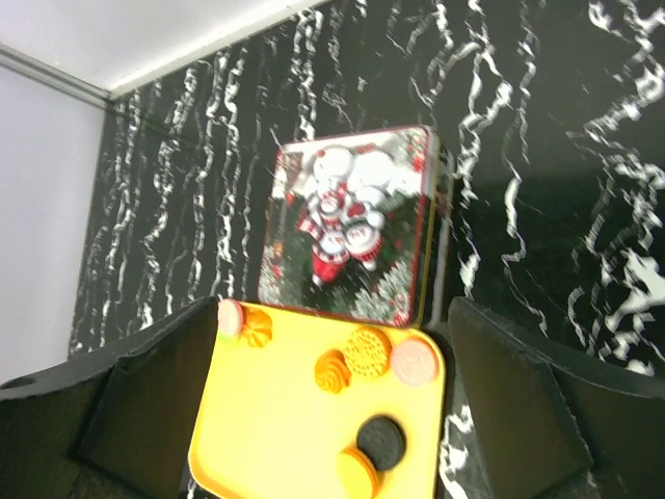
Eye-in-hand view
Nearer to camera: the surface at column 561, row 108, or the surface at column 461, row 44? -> The surface at column 561, row 108
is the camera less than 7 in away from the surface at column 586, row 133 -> No
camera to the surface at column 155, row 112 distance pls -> About 27.4 in
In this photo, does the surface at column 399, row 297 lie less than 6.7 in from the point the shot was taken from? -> No
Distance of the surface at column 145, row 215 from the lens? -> About 26.0 in
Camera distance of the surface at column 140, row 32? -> About 25.1 in
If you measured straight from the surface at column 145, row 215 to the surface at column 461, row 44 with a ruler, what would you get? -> About 20.8 in
